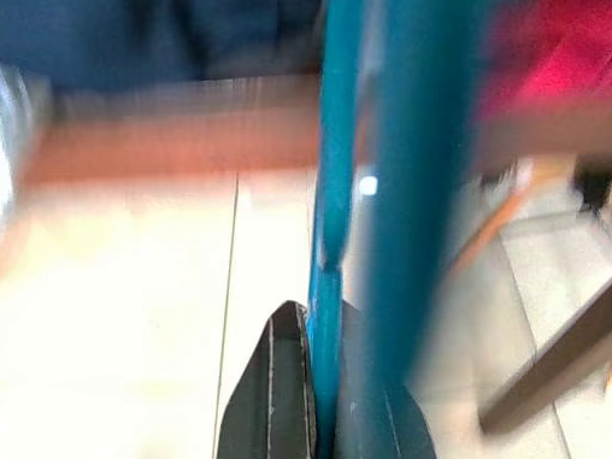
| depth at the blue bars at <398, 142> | 0.07 m. |
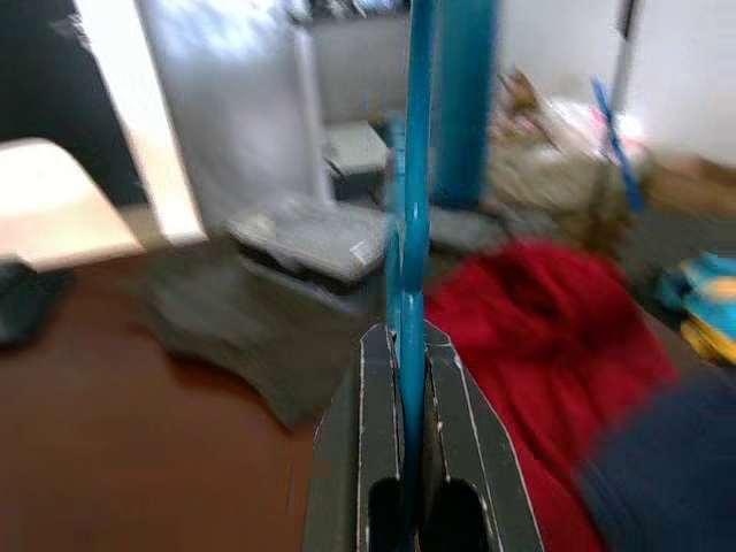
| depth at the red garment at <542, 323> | 0.31 m. |
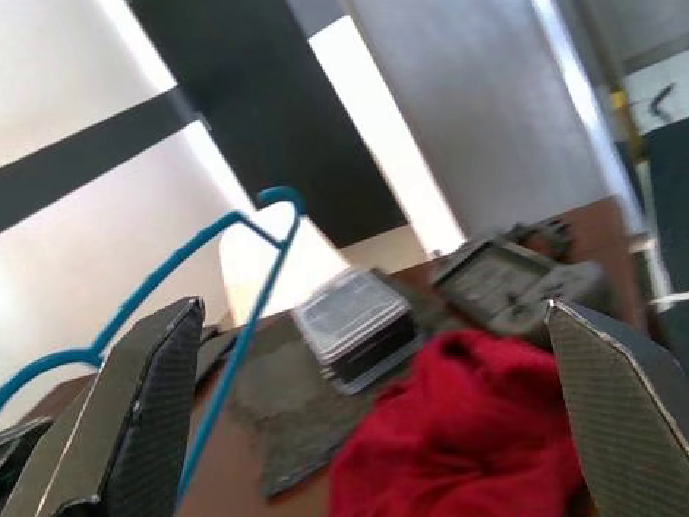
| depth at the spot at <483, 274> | 0.54 m. |
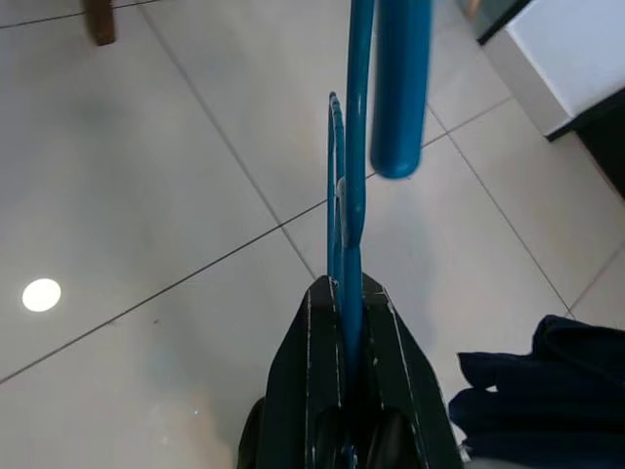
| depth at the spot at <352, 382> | 0.07 m. |
